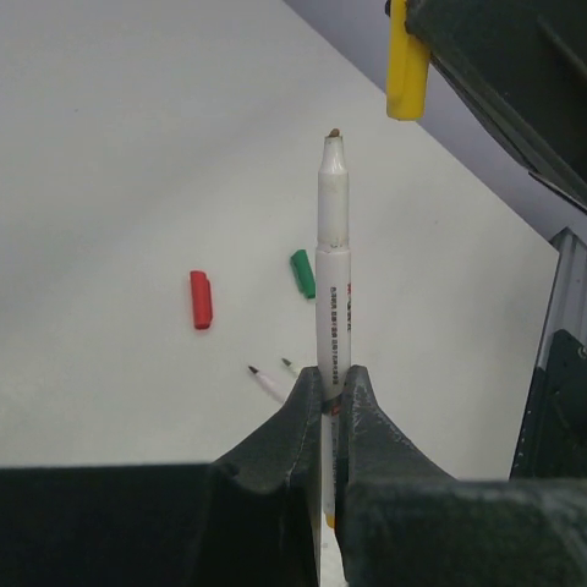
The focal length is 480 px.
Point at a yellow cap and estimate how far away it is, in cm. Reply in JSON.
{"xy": [410, 55], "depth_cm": 12.8}
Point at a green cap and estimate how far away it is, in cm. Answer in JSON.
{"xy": [301, 268], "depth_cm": 38.7}
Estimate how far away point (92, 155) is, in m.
0.345
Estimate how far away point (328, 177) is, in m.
0.122
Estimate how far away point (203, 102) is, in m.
0.432
